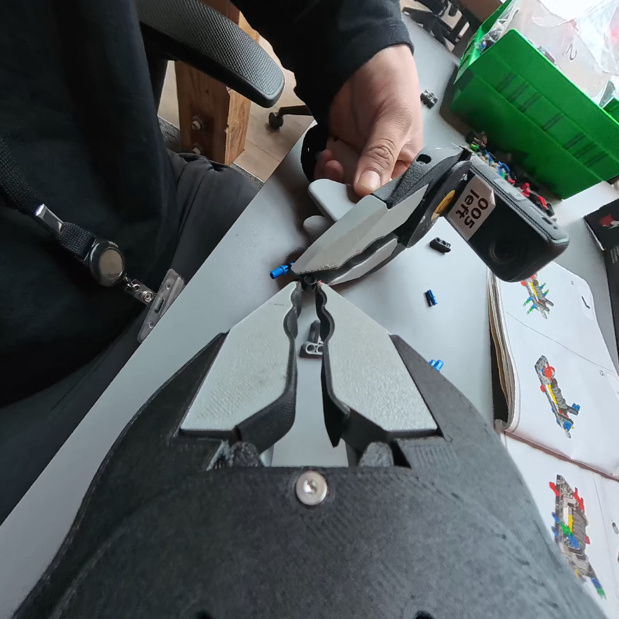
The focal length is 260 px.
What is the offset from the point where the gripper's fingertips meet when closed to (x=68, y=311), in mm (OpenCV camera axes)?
(-169, 15, 30)

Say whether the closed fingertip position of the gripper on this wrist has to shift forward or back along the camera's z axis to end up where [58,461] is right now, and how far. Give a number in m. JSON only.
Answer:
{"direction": "back", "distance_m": 0.029}

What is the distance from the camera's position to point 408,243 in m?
0.214

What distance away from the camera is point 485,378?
0.245 m

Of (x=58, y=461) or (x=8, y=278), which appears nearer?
(x=58, y=461)

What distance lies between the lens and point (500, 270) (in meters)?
0.196

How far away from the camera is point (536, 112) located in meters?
0.379

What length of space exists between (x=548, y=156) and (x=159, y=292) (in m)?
0.596

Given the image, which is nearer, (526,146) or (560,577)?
(560,577)

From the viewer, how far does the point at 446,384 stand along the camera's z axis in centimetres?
7.6

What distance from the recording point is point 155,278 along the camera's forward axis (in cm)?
24.3

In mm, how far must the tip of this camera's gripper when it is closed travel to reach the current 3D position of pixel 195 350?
82

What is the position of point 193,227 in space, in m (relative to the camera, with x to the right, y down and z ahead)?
(-0.138, -0.097, 0.310)

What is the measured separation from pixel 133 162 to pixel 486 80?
48.1cm

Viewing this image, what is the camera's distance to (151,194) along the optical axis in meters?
0.212

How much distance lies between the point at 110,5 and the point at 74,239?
0.417 ft

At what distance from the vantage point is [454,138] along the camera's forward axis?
0.394m

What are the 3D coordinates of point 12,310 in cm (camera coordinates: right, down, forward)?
(-17.6, 0.1, 15.4)

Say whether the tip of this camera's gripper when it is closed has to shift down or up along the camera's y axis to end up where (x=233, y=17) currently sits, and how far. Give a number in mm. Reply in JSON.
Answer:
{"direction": "up", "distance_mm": 696}

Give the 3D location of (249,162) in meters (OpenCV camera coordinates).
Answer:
(-0.263, -0.648, 1.140)

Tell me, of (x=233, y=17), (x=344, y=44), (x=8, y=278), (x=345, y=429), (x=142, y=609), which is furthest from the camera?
(x=233, y=17)

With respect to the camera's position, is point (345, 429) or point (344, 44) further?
point (344, 44)

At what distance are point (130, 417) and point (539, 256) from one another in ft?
0.879

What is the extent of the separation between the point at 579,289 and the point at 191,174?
0.558 meters

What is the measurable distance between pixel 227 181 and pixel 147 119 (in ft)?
0.614

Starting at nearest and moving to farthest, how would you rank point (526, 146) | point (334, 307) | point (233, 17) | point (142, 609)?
point (142, 609) < point (334, 307) < point (526, 146) < point (233, 17)

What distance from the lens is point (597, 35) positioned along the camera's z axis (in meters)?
0.385
